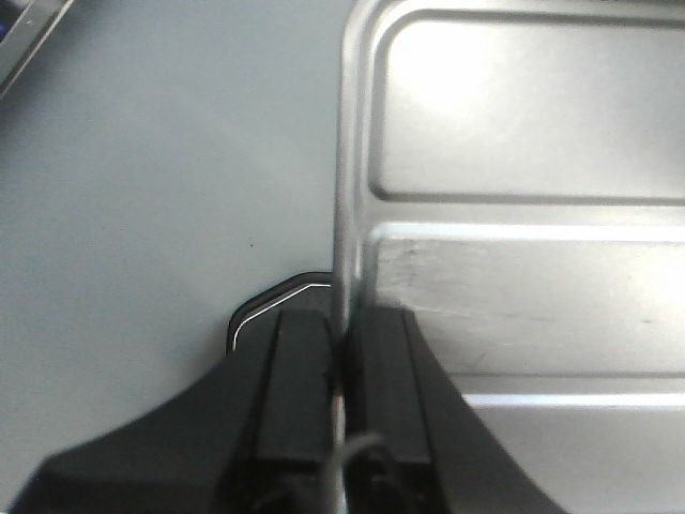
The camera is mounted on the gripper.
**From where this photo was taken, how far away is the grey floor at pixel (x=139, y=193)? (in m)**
Depth: 0.949 metres.

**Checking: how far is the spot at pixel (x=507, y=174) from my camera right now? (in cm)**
It's 11.5 centimetres away.

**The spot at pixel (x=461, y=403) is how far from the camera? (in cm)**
About 8.1 centimetres from the camera.

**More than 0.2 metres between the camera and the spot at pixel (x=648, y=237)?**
No

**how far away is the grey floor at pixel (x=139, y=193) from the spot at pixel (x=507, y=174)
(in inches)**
approx 36.1 inches

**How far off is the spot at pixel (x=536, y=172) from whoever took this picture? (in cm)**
It's roughly 11.6 centimetres from the lens.

